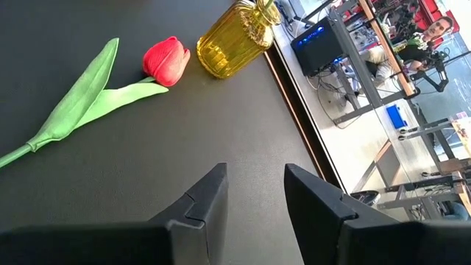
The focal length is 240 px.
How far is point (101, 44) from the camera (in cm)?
20.5
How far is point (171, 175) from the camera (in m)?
0.206
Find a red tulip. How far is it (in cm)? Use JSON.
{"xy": [165, 57], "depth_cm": 20.7}
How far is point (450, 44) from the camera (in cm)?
337.4
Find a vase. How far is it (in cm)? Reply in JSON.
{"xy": [238, 39], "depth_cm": 25.3}
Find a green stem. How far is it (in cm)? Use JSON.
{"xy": [25, 149], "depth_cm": 13.5}
